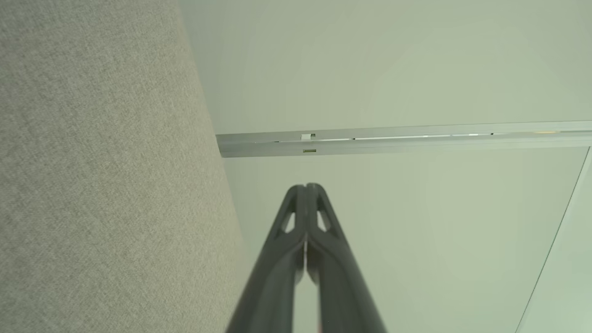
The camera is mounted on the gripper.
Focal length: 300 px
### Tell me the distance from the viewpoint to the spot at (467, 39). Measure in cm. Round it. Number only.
60

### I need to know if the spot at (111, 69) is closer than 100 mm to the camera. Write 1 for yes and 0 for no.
0

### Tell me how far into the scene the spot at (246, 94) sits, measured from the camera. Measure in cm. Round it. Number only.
71

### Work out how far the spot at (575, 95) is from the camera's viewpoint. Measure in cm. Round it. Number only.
62

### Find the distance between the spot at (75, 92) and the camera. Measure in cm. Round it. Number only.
17

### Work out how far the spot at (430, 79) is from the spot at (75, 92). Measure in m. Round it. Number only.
0.65

